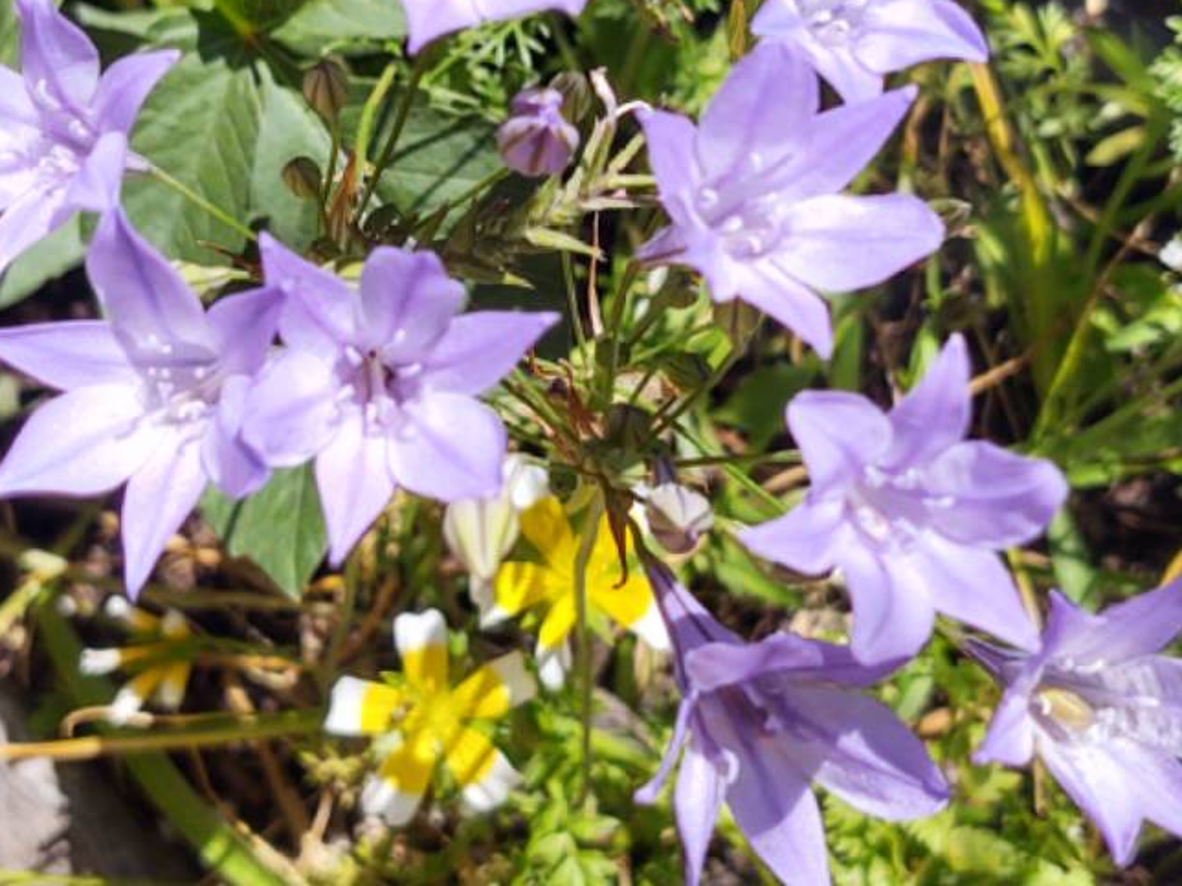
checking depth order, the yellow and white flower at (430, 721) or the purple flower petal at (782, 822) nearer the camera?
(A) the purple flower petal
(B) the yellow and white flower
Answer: (A) the purple flower petal
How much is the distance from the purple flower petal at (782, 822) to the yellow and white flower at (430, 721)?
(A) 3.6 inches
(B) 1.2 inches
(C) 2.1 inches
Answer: (A) 3.6 inches
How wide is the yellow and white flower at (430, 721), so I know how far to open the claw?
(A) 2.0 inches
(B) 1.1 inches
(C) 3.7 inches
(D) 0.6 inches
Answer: (B) 1.1 inches
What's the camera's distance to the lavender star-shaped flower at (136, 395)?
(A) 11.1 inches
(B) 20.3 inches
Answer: (A) 11.1 inches
